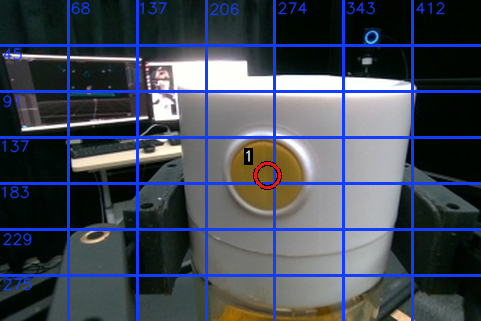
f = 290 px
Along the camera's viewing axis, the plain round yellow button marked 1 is 6 centimeters out.
